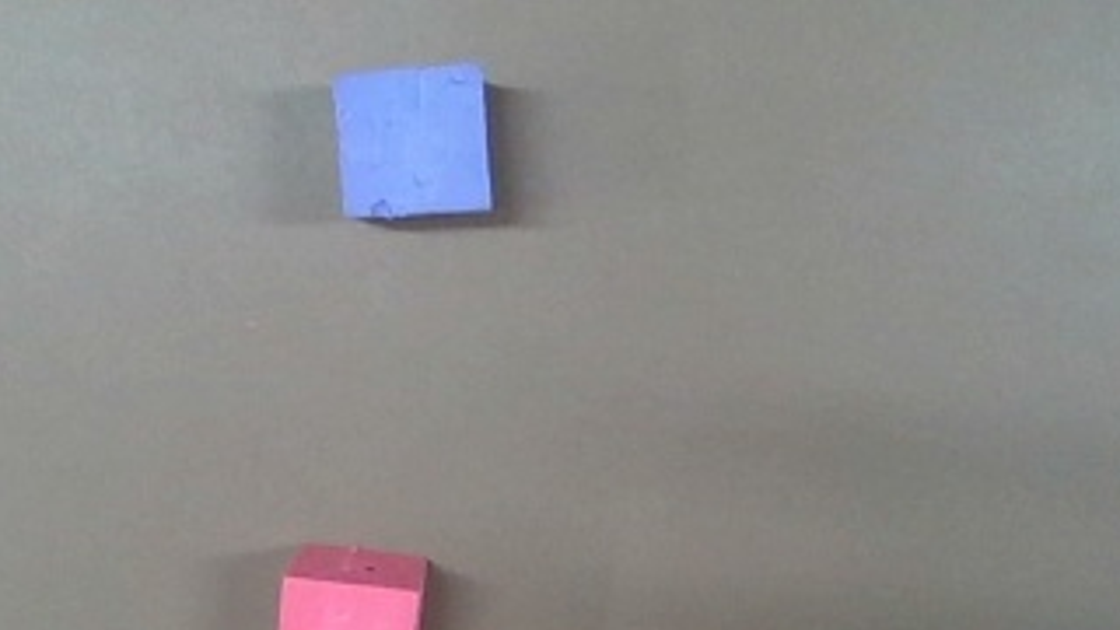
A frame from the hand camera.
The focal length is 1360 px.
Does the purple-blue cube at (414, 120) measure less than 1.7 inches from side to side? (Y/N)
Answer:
N
